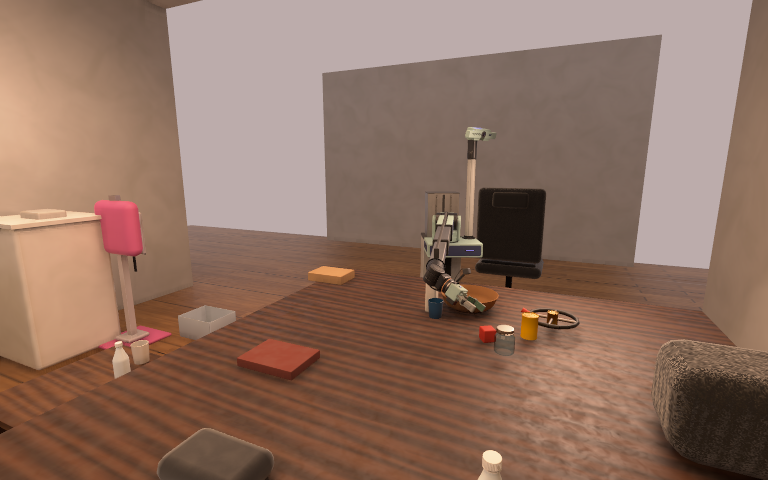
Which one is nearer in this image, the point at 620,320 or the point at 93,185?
the point at 620,320

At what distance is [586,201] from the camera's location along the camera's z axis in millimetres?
5510

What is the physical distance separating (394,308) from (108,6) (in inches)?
154.98

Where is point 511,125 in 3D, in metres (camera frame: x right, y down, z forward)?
(1.886, -1.693, 5.738)

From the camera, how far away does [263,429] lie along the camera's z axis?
0.972 m

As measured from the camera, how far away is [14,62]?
116.55 inches

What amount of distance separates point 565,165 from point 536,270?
10.020 ft

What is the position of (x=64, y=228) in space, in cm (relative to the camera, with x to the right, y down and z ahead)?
(-226.2, -8.1, 274.8)

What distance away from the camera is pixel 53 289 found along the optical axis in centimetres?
271.5

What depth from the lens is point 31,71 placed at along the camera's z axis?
3058 millimetres

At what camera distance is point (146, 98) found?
3.913m

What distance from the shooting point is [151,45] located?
3.919 meters

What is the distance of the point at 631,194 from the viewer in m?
5.274

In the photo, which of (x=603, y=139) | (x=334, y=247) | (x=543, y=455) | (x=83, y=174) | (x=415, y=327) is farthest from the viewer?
(x=334, y=247)

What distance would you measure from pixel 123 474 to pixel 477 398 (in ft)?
2.845

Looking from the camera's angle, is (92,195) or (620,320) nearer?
(620,320)

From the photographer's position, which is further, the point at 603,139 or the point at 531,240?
the point at 603,139

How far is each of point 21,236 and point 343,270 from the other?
7.070 feet

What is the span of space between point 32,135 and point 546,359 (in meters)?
3.994

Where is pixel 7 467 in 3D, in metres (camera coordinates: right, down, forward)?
(-0.825, 0.499, 0.851)

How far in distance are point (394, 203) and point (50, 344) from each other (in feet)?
16.134

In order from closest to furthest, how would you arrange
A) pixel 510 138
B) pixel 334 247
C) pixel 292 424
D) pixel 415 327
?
pixel 292 424 → pixel 415 327 → pixel 510 138 → pixel 334 247

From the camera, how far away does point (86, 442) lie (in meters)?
0.927
